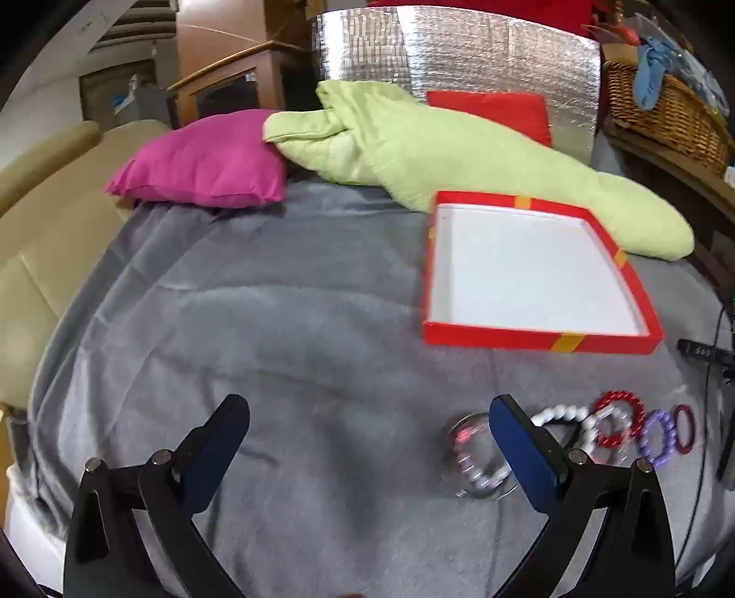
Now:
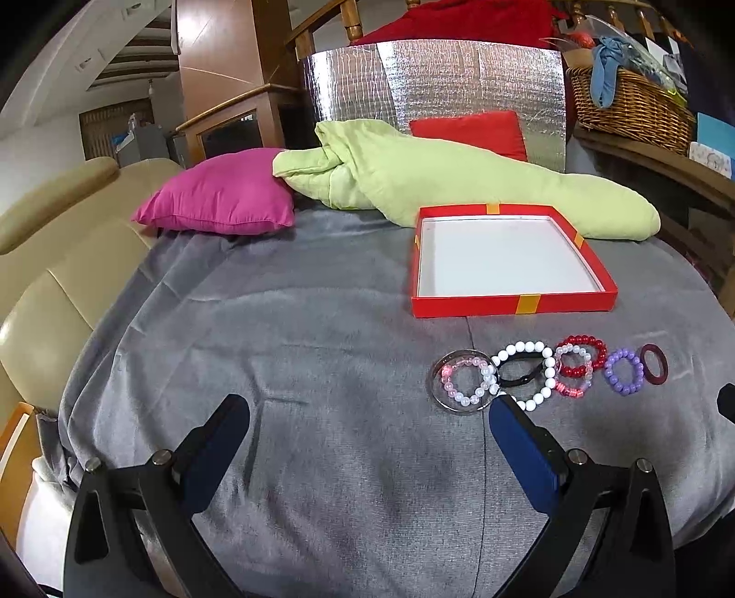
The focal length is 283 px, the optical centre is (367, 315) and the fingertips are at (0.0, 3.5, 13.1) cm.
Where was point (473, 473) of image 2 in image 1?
[478, 567]
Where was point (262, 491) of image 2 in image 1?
[229, 559]
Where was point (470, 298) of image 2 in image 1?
[500, 329]
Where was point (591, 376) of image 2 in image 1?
[627, 448]
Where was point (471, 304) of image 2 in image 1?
[500, 336]
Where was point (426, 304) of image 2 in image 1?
[444, 332]
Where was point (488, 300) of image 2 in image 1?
[523, 333]
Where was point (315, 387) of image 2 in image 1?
[292, 438]
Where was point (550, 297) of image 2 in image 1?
[593, 338]
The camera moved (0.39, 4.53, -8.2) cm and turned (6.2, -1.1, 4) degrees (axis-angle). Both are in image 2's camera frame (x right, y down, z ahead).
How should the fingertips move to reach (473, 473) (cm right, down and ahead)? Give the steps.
In image 1: (478, 567)
Lens distortion: too large to triangulate
Depth: about 17.4 cm
Right of the camera: about 7.8 cm
Down from the camera: about 11.5 cm
From the fingertips = (right, down, depth) - fingertips = (7.8, 11.5, 17.4) - (0.0, 3.5, 13.1) = (7.8, 8.0, 4.3) cm
Between the fingers? no
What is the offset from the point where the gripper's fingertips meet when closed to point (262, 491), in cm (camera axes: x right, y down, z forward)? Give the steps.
In image 1: (229, 559)
Lens distortion: too large to triangulate
Depth: about 18.6 cm
Right of the camera: about -8.5 cm
Down from the camera: about 14.2 cm
From the fingertips = (right, down, depth) - fingertips = (-8.5, 14.2, 18.6) - (0.0, 3.5, 13.1) = (-8.5, 10.7, 5.5) cm
Between the fingers? no
